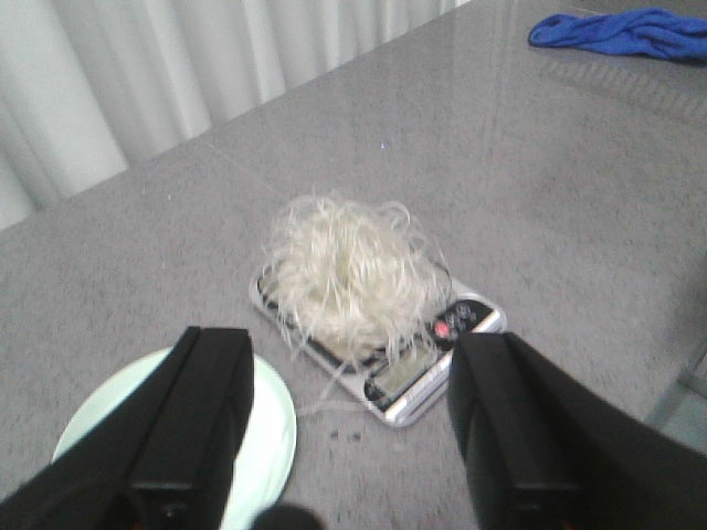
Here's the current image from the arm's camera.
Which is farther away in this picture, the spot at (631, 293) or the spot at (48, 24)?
the spot at (48, 24)
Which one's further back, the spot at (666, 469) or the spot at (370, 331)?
the spot at (370, 331)
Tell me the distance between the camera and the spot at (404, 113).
76.4 cm
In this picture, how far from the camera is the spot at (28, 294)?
56.6 cm
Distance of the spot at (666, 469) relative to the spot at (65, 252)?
65.0 cm
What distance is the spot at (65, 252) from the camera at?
60.9 cm
